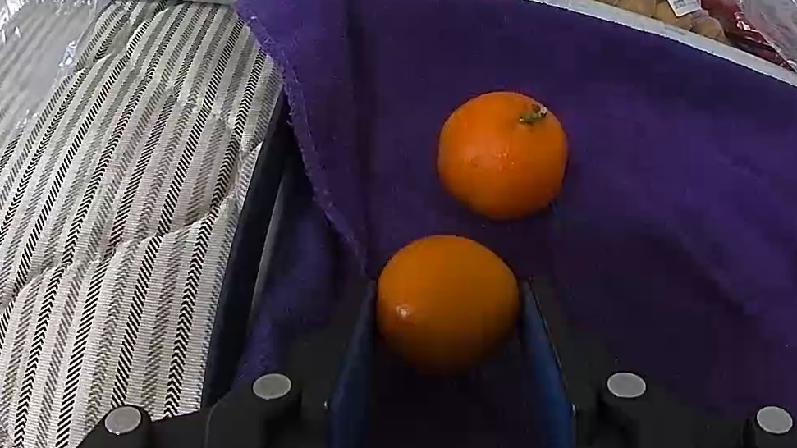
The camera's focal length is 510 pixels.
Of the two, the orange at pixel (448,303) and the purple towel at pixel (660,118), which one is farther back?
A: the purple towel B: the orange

A

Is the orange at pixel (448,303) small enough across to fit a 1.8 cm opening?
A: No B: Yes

A

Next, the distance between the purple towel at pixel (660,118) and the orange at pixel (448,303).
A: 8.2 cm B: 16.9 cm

B

